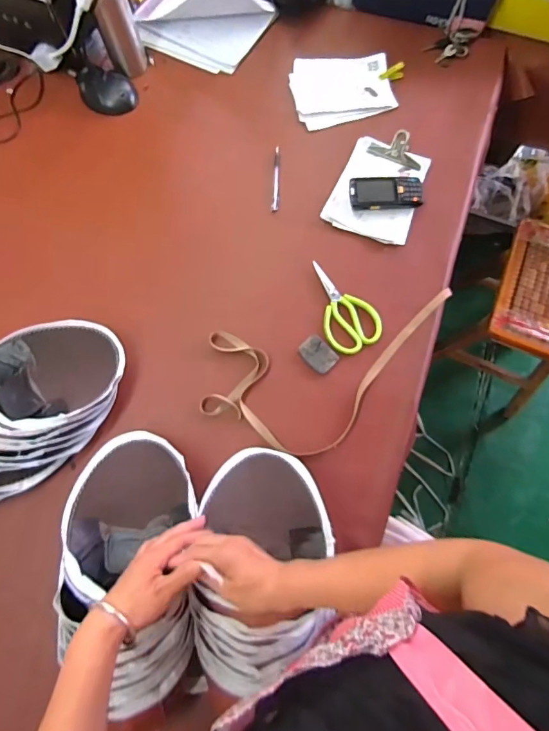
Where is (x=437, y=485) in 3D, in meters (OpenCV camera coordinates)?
(0.544, 0.393, 1.457)

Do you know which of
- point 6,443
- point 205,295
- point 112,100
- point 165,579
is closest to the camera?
point 165,579

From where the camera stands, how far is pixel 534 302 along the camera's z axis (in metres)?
1.004

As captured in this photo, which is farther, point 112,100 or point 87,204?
point 112,100

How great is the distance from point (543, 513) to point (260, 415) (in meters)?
1.209

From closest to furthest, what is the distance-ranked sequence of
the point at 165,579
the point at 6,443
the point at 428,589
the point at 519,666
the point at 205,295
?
the point at 519,666 → the point at 428,589 → the point at 165,579 → the point at 6,443 → the point at 205,295

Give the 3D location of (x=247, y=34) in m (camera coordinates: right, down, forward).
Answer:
(-0.066, -0.807, 0.997)

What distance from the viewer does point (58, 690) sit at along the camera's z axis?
463 millimetres

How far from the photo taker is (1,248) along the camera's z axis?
2.703 feet

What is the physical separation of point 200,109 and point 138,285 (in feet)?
1.509

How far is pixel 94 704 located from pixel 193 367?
1.554ft

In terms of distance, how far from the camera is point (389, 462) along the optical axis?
29.16 inches

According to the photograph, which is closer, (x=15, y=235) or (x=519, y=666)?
(x=519, y=666)

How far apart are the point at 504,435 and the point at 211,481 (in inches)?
45.94

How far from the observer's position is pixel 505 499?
56.63 inches

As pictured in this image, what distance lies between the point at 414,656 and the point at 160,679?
18.88 inches

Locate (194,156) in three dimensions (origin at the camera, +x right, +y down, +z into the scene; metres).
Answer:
(-0.171, -0.452, 0.905)

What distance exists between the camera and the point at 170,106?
0.954 metres

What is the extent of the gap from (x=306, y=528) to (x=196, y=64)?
1.040 metres

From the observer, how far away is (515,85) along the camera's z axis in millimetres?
974

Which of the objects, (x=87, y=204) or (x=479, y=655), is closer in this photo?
(x=479, y=655)

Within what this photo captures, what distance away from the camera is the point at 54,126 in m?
0.950

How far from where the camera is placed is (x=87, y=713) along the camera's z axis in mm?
449
